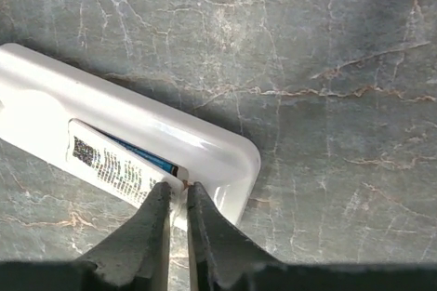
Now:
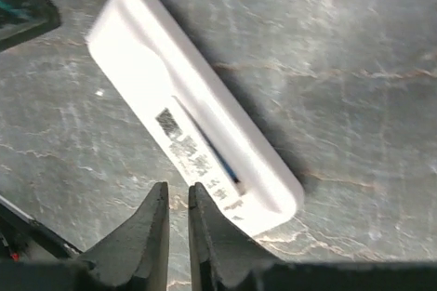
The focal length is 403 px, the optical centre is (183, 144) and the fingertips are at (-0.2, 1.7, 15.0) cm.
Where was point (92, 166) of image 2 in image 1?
out of view
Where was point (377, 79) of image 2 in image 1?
[269, 96]
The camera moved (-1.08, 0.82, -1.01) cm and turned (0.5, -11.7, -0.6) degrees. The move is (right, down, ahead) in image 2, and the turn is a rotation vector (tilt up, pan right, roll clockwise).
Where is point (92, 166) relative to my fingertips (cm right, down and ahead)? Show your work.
Same point in image 1: out of view, so can't triangulate
Depth by eye ≈ 28.2 cm
Right of the camera = (x − centre x) × depth ÷ focal length = (92 − 183) × 28.2 ÷ 403 = -6.4 cm
Down from the camera = (y − centre y) × depth ÷ focal length = (166 − 144) × 28.2 ÷ 403 = 1.5 cm
Offset = (right, down, depth) − fingertips = (-6.4, 1.5, 28.2) − (-0.2, 1.7, 15.0) = (-6.2, -0.2, 13.2) cm
Between the fingers? no
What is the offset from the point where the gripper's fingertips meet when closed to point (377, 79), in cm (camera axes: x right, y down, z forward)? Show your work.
Same point in image 1: (269, 96)
Lens distortion: small
With the camera's turn undone = (269, 96) rotated by (-0.5, 11.7, 0.6) degrees = (361, 98)
Parallax in y = 98 − 79 = 19 px
Pixels from centre = 98 − 144 = -46 px
Depth = (focal length × move down − pixels from centre × move ahead) ÷ parallax = (403 × 0.82 − (-46) × (-1.01)) ÷ 19 = (330.46 − 46.46) ÷ 19 = 284 ÷ 19 = 14.9 cm
Right of the camera = (x − centre x) × depth ÷ focal length = (377 − 183) × 14.9 ÷ 403 = 7.2 cm
Down from the camera = (y − centre y) × depth ÷ focal length = (79 − 144) × 14.9 ÷ 403 = -2.4 cm
Offset = (right, down, depth) − fingertips = (7.2, -2.4, 14.9) − (-0.2, 1.7, 15.0) = (7.4, -4.1, -0.1) cm
Between the fingers? no
